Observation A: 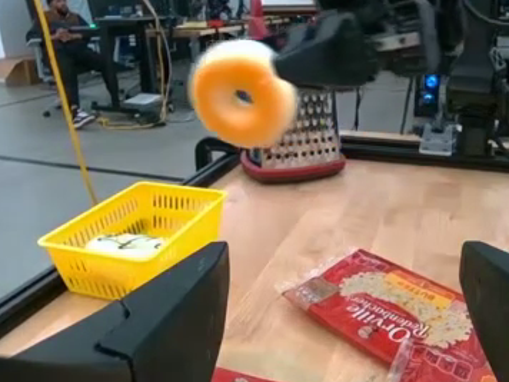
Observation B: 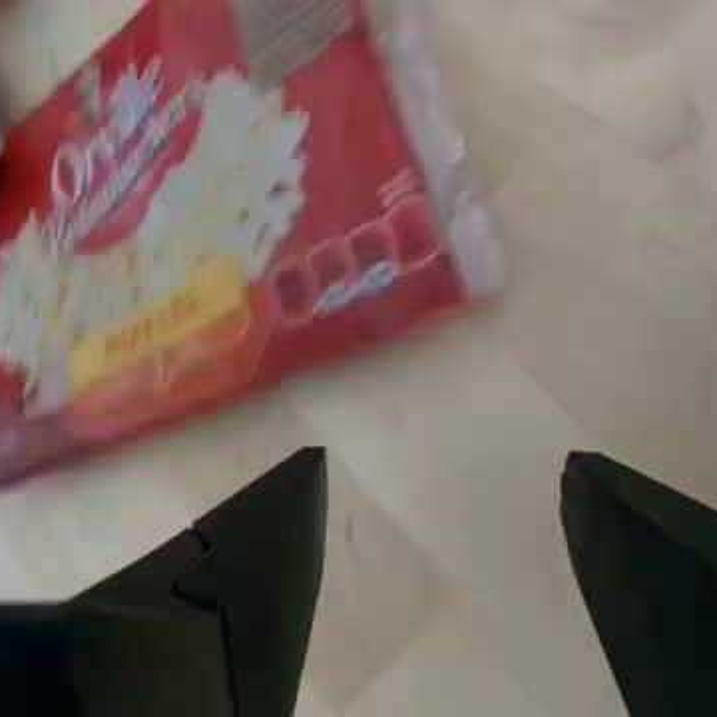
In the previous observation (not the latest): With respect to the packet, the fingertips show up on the left side of the frame.
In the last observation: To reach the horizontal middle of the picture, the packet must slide right.
